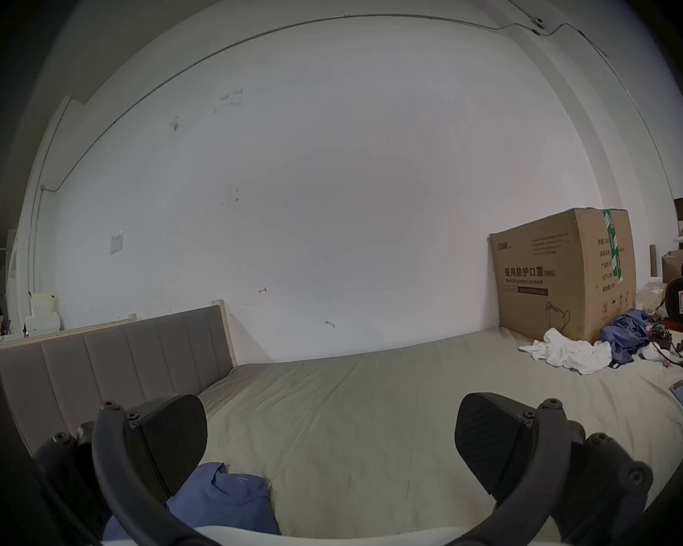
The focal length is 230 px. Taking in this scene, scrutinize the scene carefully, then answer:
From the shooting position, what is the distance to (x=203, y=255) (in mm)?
1199

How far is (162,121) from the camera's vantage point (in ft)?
4.17

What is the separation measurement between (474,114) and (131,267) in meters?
2.64

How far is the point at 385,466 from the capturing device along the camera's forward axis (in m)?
0.33

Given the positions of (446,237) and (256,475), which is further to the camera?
(446,237)

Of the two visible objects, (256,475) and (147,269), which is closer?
(256,475)

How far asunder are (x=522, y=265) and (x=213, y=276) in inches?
63.12

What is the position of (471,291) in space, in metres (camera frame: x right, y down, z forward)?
(0.685, 0.092, 1.078)

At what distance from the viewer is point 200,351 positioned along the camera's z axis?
86.9 centimetres

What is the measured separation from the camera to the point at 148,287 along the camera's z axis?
4.050ft

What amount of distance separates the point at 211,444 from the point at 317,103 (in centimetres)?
168.9

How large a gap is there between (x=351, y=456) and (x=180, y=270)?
1.40 metres

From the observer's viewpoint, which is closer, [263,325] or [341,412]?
[341,412]

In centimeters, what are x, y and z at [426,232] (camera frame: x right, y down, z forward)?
(43.3, -20.8, 110.1)

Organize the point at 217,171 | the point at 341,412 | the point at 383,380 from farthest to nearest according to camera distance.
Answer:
the point at 217,171 → the point at 383,380 → the point at 341,412

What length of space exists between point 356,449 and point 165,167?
6.514ft

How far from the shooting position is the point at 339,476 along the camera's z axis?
1.056 feet

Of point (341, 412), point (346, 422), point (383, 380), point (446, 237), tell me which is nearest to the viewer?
point (346, 422)

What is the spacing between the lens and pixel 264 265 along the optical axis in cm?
116.7

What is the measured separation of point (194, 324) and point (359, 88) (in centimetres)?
162.8

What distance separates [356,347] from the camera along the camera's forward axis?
1119mm

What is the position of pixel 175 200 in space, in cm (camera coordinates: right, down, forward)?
(-112.0, -50.7, 122.9)

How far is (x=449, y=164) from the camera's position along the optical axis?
1089 millimetres
